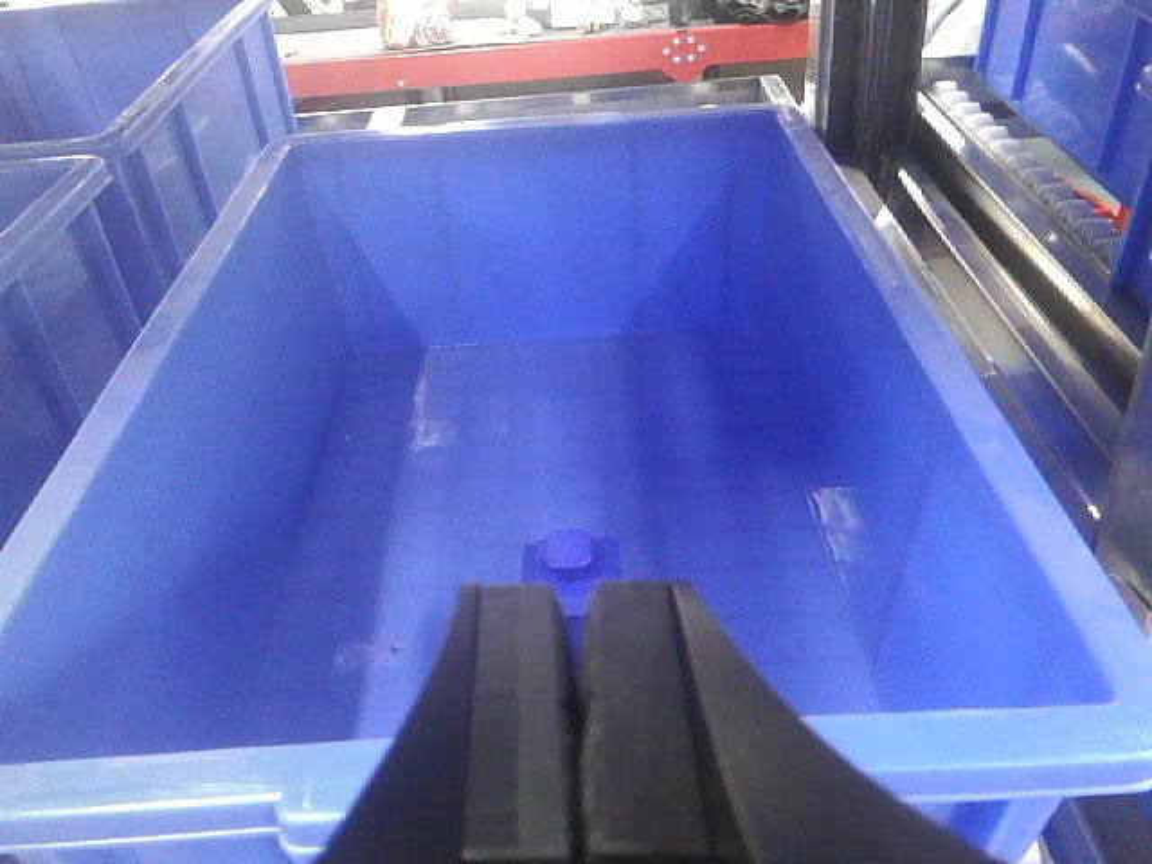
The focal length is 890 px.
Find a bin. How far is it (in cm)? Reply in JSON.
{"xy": [438, 350], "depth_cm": 67.9}
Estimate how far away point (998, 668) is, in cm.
31.0
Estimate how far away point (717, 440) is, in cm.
58.0
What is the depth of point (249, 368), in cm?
48.6
